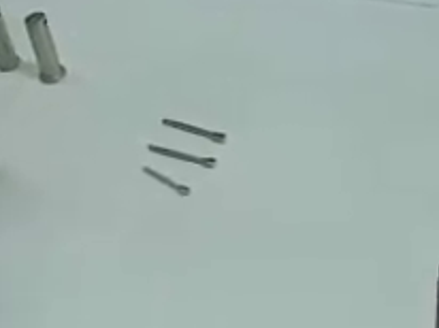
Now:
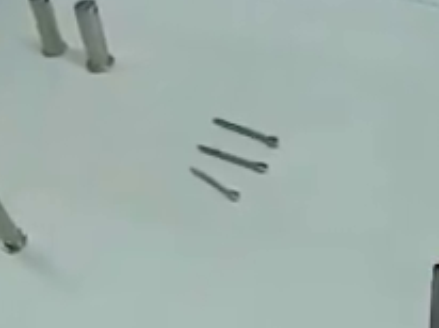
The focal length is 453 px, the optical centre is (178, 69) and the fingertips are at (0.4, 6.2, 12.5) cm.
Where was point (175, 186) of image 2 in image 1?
[128, 188]
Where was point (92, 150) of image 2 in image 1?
[47, 158]
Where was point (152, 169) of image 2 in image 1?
[105, 173]
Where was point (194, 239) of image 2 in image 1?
[148, 236]
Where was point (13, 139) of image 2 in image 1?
out of view
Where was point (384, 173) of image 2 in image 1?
[332, 163]
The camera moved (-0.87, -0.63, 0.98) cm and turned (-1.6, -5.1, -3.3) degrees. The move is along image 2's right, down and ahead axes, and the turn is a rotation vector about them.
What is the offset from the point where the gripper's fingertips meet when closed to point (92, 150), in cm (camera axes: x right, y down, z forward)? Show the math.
Same point in image 1: (47, 158)
Lens distortion: too large to triangulate
Estimated depth ≈ 32.4 cm
Right of the camera ≈ -6.3 cm
Down from the camera ≈ 5.9 cm
Offset = (right, down, depth) − fingertips = (-6.3, 5.9, 32.4) − (0.4, 6.2, 12.5) = (-6.7, -0.3, 19.9) cm
Would closing now pinch that exact spot? no
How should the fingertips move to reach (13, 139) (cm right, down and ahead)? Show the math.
Same point in image 1: out of view, so can't triangulate
Estimated depth ≈ 34.1 cm
Right of the camera ≈ -13.1 cm
Down from the camera ≈ 5.5 cm
Offset = (right, down, depth) − fingertips = (-13.1, 5.5, 34.1) − (0.4, 6.2, 12.5) = (-13.5, -0.7, 21.6) cm
Would closing now pinch that exact spot? no
